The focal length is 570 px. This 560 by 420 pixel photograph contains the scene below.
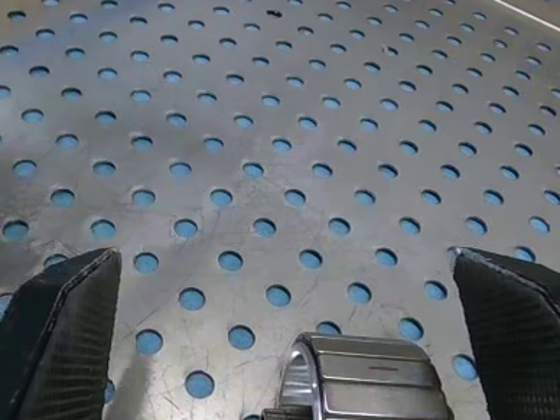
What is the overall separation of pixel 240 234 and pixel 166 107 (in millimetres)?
54

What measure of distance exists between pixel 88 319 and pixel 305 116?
12.5 centimetres

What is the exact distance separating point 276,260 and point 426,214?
52 mm

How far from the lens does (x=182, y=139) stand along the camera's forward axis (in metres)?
0.172

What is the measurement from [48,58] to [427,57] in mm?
145

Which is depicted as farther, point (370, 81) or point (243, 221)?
point (370, 81)

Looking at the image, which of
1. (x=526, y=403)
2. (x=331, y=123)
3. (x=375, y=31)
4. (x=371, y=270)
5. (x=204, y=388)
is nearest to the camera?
(x=526, y=403)

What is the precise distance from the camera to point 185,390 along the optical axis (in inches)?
4.80

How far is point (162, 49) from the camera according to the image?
198 millimetres

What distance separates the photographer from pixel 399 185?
0.179 m

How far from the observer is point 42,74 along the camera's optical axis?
0.582ft

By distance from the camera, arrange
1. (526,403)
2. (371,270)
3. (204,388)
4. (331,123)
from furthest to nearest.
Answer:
(331,123) > (371,270) > (204,388) > (526,403)

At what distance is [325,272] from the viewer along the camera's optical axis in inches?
5.96

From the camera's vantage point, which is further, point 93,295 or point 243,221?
point 243,221

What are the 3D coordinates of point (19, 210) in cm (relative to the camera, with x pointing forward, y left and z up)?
(14.1, 6.8, 0.0)

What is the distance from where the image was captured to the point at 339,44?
225 millimetres

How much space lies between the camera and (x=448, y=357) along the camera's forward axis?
5.62 inches

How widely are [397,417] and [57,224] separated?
9.4 cm

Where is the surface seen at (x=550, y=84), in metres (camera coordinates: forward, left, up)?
(0.237, -0.108, 0.051)

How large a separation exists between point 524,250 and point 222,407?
0.344 ft

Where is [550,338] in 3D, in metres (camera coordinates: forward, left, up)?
(0.077, -0.035, -0.017)

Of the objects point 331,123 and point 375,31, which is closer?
point 331,123

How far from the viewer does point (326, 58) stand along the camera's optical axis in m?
0.216
